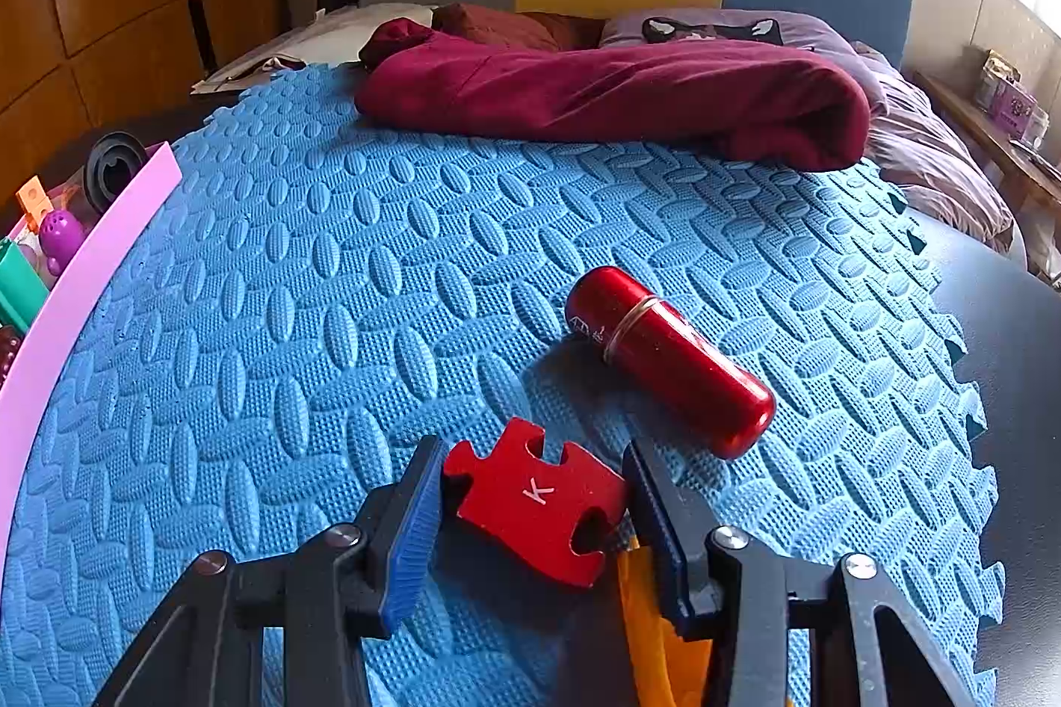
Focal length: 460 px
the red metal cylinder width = 0.02m.
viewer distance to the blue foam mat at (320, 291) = 0.17m.
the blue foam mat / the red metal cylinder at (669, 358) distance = 0.13m.
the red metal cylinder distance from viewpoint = 0.12m.
